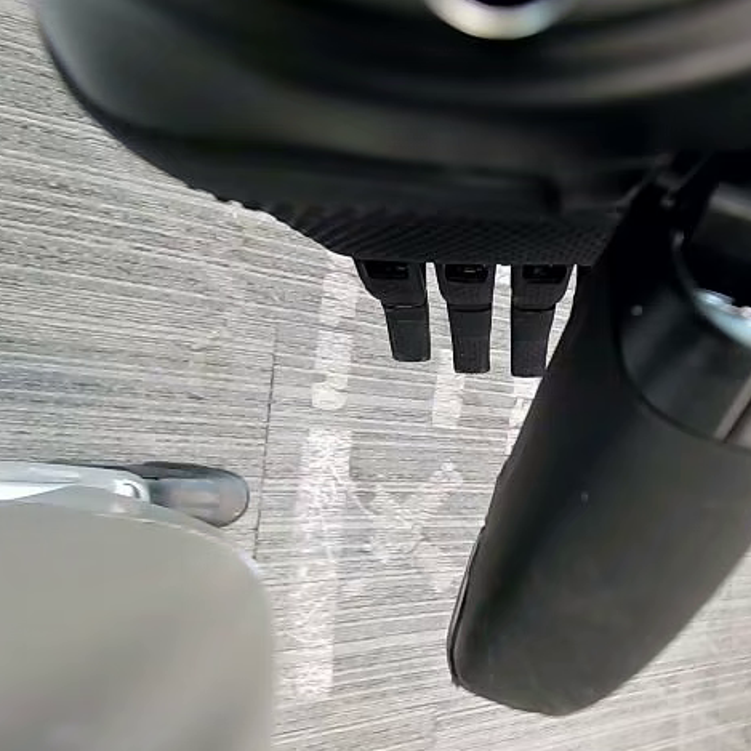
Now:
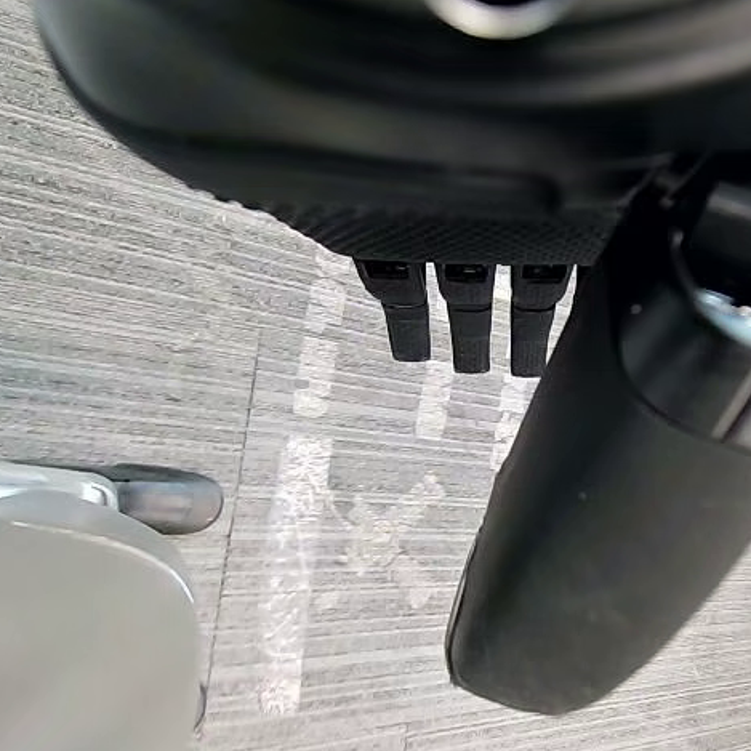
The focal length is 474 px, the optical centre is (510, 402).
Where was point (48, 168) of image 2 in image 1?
[60, 172]
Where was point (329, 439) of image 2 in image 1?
[348, 431]
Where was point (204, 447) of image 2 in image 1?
[228, 443]
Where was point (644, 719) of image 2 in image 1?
[664, 693]
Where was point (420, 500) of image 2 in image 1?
[439, 488]
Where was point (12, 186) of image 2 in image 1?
[24, 191]
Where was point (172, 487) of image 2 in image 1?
[199, 483]
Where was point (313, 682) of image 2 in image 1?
[343, 667]
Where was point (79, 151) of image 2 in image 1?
[89, 153]
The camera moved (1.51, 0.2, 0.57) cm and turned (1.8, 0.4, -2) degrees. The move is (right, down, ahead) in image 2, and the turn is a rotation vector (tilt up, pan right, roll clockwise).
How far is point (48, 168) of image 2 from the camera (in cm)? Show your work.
Match in image 1: (60, 172)
Lens distortion: too large to triangulate
Depth ≈ 45.4 cm
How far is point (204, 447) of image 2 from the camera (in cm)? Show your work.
Match in image 1: (228, 443)
Lens distortion: small
With the camera's turn undone = (228, 443) rotated by (-1.8, -0.4, 2) degrees = (221, 448)
Parallax in x = 221 - 204 = 17 px
Pixels from centre = 221 - 510 = -289 px
Depth = (focal length * move right - pixels from centre * move ahead) / parallax = (474 * 1.51 - (-289) * 0.57) / 17 = (715.74 - (-164.73)) / 17 = 880.47 / 17 = 51.8 cm
